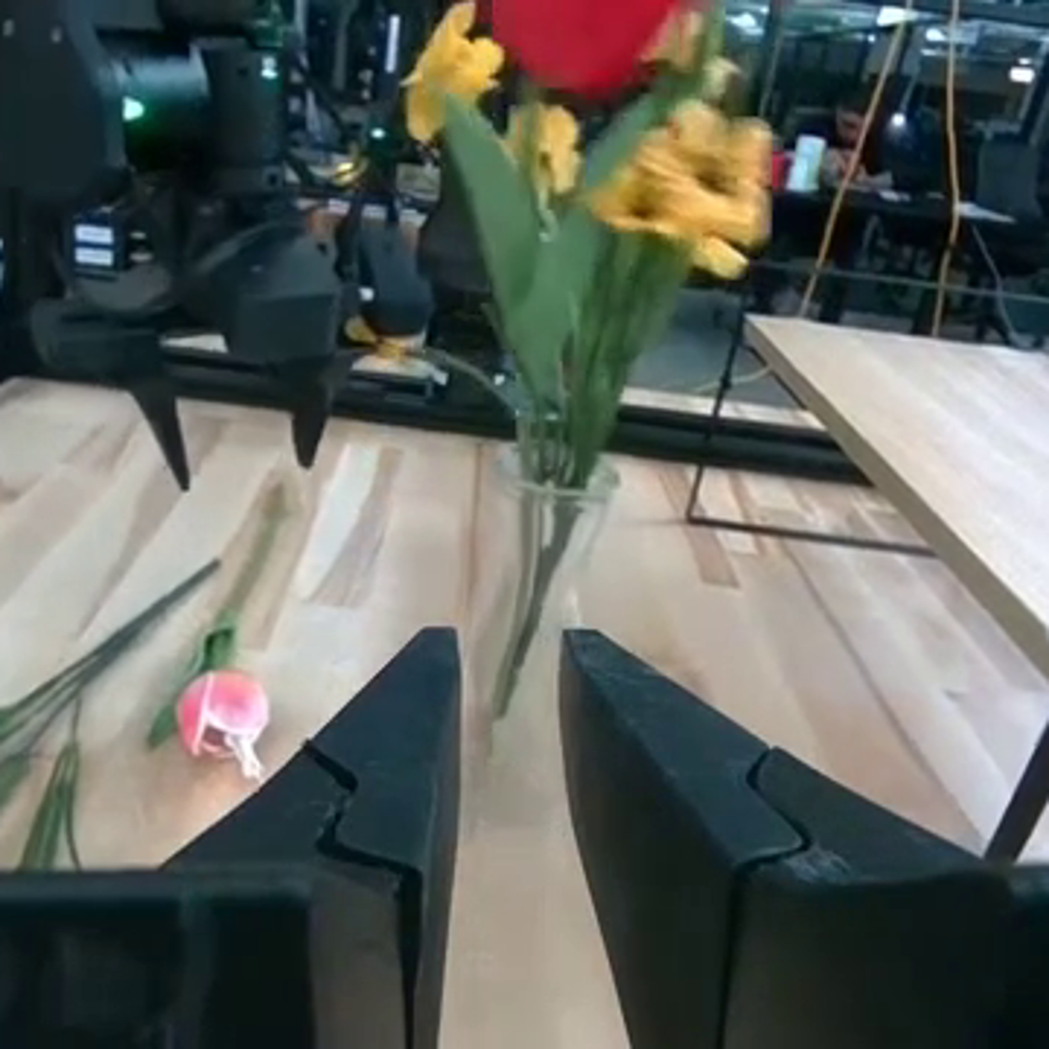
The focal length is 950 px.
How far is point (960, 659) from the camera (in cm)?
53.1
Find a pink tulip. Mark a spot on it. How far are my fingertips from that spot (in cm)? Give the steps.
Where the fingertips would meet: at (532, 676), depth ≈ 10.9 cm
Pink tulip: at (222, 709), depth ≈ 37.3 cm
Ahead = object depth − fingertip depth = 37.3 − 10.9 = 26.4 cm
Right of the fingertips ≈ -9.6 cm
Down from the fingertips ≈ 5.8 cm
Total distance = √(ahead² + right² + down²) = √(26.4² + (-9.6)² + 5.8²) = 28.7 cm
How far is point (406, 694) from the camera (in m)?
0.086
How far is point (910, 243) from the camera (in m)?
4.009
